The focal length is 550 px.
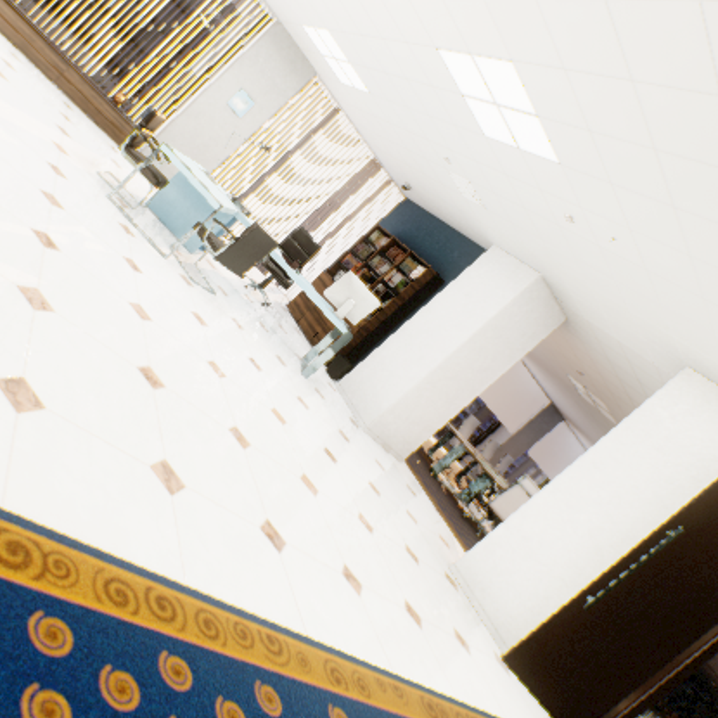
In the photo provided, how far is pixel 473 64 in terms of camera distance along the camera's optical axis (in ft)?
13.5

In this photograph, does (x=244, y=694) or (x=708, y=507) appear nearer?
(x=244, y=694)

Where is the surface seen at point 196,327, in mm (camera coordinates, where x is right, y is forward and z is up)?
(-1324, 4365, 269)

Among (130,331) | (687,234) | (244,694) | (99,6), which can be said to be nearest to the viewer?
(244,694)

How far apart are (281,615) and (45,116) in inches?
203

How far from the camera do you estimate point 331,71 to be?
755cm

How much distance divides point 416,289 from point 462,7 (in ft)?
16.5

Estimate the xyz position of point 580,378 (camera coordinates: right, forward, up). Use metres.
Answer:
(3.81, 10.23, -0.24)

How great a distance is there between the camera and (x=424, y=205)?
373 inches

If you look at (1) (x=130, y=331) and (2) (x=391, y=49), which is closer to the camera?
(1) (x=130, y=331)

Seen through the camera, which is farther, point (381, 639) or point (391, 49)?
point (391, 49)

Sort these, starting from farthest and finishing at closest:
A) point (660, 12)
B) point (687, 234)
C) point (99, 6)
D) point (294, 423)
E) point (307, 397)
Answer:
point (99, 6) → point (307, 397) → point (294, 423) → point (687, 234) → point (660, 12)

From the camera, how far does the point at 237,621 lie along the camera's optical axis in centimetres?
220

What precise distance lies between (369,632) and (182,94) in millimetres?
7938

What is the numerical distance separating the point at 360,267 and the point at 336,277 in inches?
19.7

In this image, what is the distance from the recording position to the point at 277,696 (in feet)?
6.94

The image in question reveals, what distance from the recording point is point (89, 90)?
672 cm

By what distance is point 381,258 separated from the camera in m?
9.10

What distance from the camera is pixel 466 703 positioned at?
3671 mm

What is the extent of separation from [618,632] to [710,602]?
0.74 m

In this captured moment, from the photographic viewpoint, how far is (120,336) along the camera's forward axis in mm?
3031

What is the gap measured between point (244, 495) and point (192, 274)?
322 cm

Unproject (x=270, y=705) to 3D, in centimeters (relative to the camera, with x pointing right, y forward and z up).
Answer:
(-32, 205, -116)
